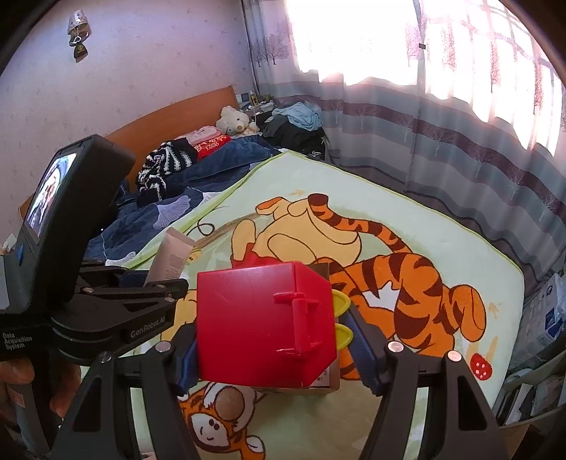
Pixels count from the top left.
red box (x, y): (x=262, y=322)
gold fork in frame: No.
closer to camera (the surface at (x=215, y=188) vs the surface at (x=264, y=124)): The surface at (x=215, y=188).
